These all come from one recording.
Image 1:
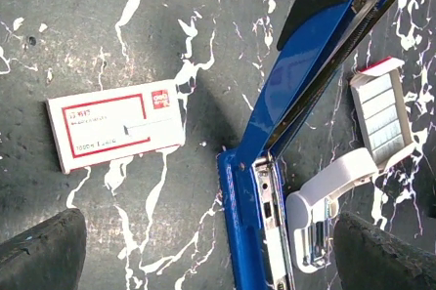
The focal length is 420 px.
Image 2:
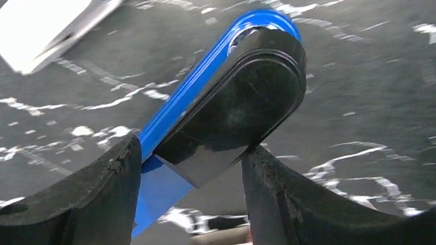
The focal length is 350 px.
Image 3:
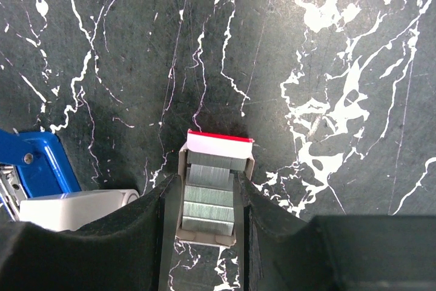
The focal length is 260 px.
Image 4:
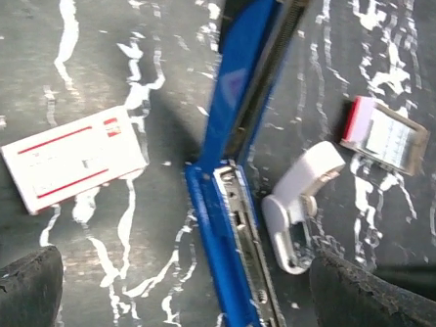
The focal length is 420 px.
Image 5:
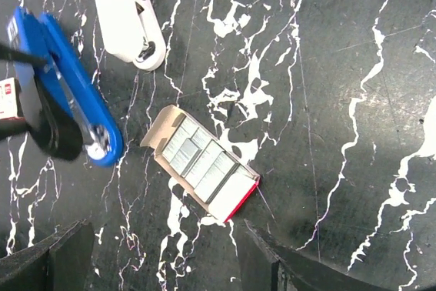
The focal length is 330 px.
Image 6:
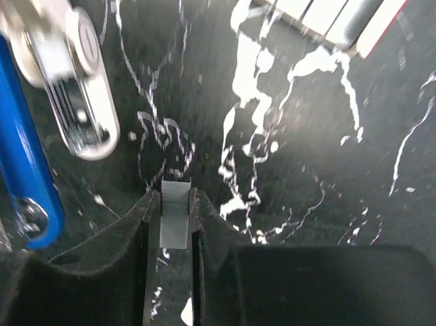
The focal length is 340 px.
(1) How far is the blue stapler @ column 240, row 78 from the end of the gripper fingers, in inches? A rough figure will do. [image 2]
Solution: 2 inches
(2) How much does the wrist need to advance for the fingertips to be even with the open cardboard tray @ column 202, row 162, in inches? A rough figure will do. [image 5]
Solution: 3 inches
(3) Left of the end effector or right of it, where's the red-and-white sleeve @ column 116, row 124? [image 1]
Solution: left
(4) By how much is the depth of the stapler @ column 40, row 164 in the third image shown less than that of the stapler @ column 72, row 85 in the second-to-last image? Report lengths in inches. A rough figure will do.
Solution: 5 inches
